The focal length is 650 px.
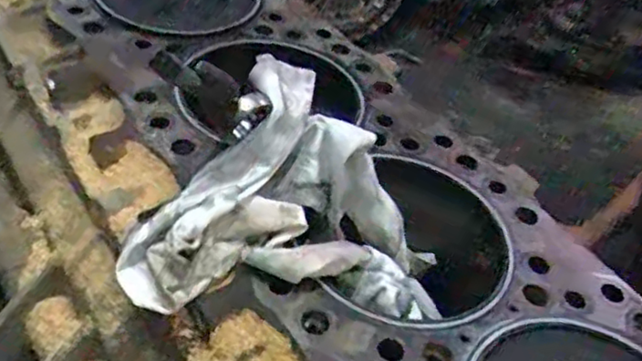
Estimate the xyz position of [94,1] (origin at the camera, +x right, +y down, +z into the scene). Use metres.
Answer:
(-0.197, -0.156, 0.565)

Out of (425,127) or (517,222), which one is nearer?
(517,222)

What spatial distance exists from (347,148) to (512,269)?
0.130 m

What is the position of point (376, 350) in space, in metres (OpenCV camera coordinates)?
(0.030, 0.093, 0.353)

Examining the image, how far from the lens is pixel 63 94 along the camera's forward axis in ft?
1.590

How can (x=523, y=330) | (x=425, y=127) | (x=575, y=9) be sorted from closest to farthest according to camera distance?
(x=575, y=9), (x=523, y=330), (x=425, y=127)

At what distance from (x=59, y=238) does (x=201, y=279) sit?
0.146 meters

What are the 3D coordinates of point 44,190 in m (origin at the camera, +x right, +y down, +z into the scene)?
(-0.202, 0.008, 0.475)

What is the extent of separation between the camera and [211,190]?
0.366m

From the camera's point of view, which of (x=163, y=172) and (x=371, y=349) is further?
(x=163, y=172)

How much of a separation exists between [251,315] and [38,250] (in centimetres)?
20.0

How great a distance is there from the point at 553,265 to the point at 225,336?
0.211 meters

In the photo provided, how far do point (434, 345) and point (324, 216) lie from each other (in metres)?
0.121

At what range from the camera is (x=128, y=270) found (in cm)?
36.1

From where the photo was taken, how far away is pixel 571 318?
15.26 inches

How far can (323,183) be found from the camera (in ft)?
1.426

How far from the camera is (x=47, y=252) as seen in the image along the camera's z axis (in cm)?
46.8

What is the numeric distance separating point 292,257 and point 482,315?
117mm

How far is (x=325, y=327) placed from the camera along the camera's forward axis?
36.1 cm

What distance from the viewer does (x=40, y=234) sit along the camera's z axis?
0.469 metres

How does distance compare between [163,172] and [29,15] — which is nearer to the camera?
[163,172]

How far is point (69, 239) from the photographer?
44.6 cm

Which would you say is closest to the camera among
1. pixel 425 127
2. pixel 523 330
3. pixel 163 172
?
pixel 523 330
